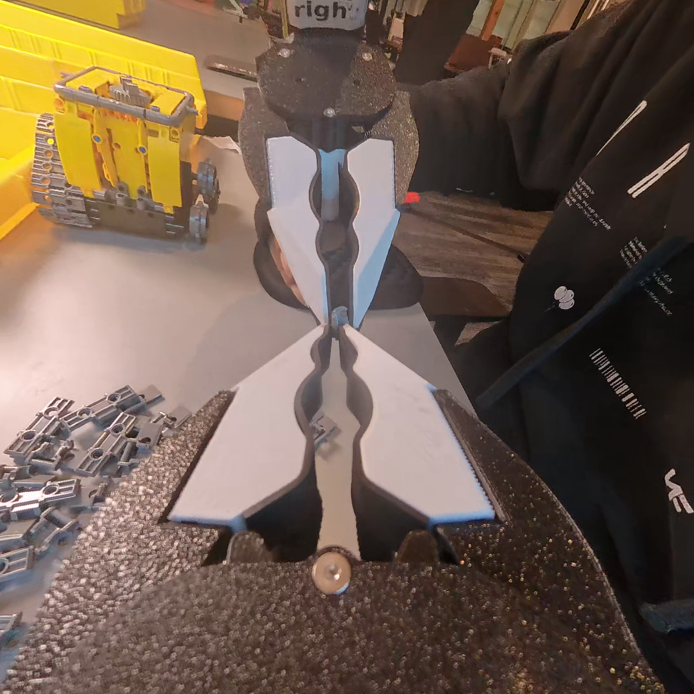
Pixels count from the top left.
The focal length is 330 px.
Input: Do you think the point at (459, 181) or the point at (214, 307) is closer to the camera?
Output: the point at (214, 307)
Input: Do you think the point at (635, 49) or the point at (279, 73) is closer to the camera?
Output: the point at (279, 73)
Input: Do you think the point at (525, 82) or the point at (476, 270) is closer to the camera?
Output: the point at (525, 82)
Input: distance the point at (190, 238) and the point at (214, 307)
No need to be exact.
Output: 0.11 m
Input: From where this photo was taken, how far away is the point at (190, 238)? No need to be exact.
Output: 0.36 m
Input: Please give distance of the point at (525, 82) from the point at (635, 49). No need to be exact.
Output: 0.08 m
